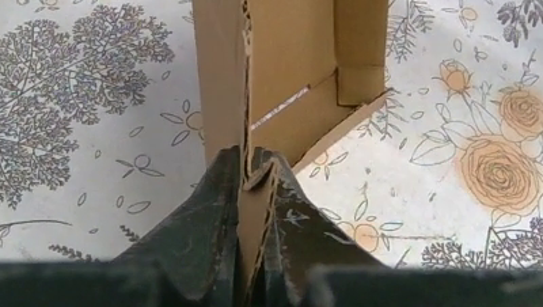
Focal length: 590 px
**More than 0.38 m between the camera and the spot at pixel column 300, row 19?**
No

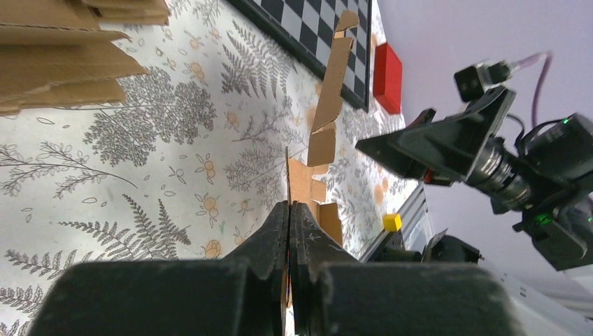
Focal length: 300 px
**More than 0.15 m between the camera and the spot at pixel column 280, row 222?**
No

